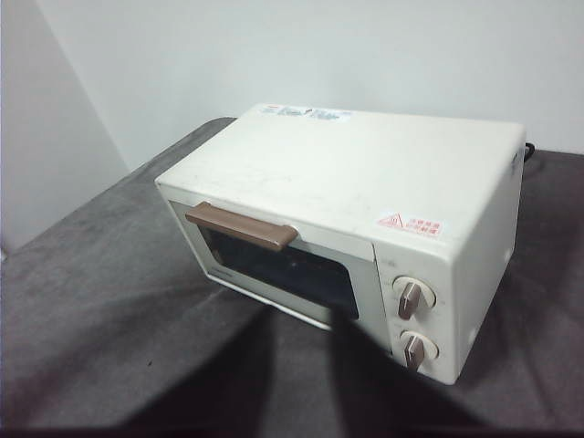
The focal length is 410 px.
I'm wondering how far the oven at (365, 182) is from the spot at pixel (359, 183). Roughly is fine. Spell it out. Six millimetres
I'm wondering how far the spot at pixel (387, 307) is from the spot at pixel (315, 122). Roughly is fine. Spell it out. Two hundred fifty-six millimetres
I'm wondering how far the spot at pixel (495, 254) is from the spot at pixel (370, 396). Roughly is fine. Spell it out. Three hundred ninety millimetres
I'm wondering how far the spot at pixel (96, 276) is from the spot at pixel (328, 47). Roughly is fine. Spell it out. Five hundred eighty-eight millimetres
At what distance from the camera does the oven at (365, 182) appear? Roughly is fine. Spell it out. Three hundred ninety-three millimetres
Depth of the spot at pixel (315, 122) from the viewer? Roughly is fine. Spell it out. Five hundred twenty-two millimetres
Range to the spot at pixel (328, 47)? Roughly is fine. Spell it out. Seven hundred eighty-three millimetres
Please report the distance between the lens and the spot at pixel (387, 307). Roughly is fine. Spell it out. Three hundred seventy-seven millimetres
